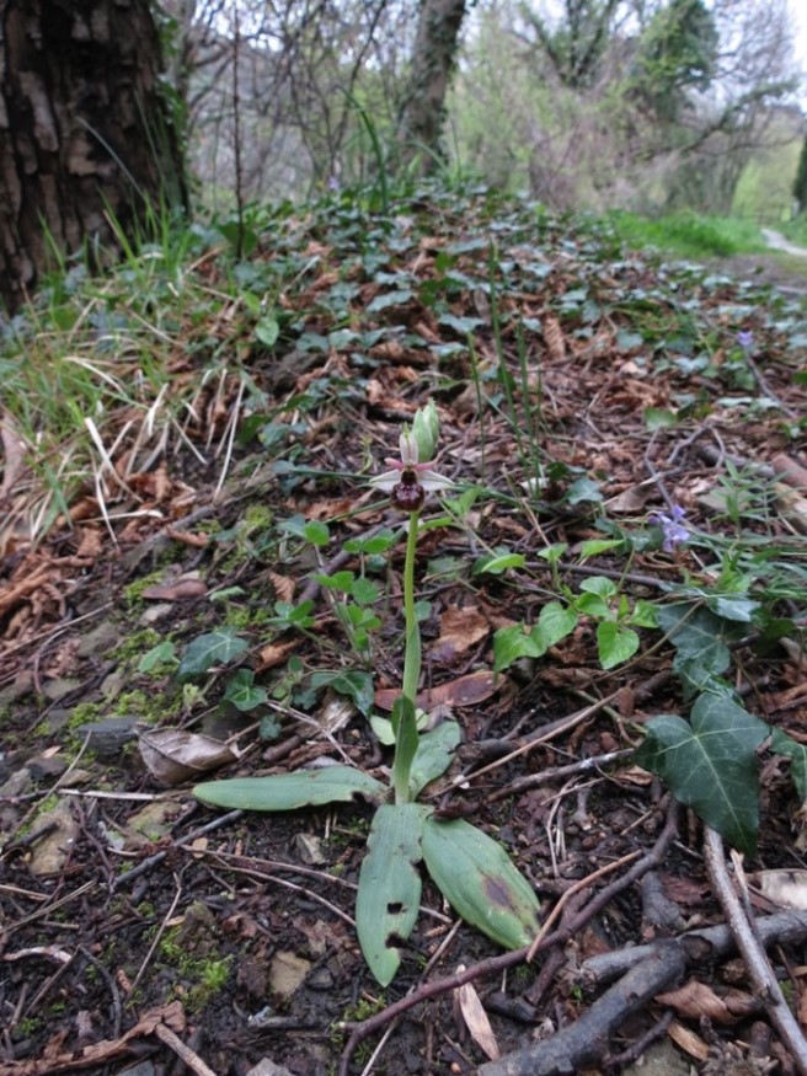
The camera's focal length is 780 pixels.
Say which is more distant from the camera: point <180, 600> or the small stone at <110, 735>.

point <180, 600>

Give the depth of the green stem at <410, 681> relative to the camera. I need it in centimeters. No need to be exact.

26 cm

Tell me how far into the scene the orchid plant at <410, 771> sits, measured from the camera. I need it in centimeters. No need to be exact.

26 cm

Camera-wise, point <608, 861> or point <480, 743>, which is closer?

point <608, 861>

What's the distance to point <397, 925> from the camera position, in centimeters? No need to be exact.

23 cm

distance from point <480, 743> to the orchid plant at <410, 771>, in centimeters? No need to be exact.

3 cm

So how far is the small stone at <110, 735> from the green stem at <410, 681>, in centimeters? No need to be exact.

14 cm

